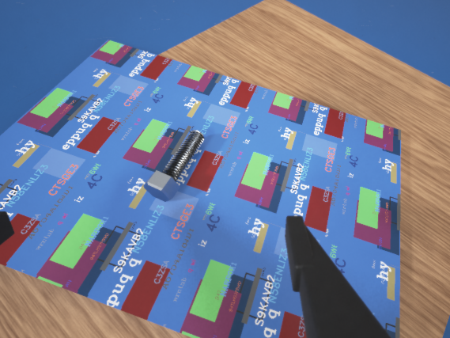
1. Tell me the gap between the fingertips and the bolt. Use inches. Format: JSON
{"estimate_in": 1.9}
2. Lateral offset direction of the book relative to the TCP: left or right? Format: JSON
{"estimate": "right"}
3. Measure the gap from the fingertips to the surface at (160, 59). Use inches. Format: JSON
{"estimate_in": 6.4}
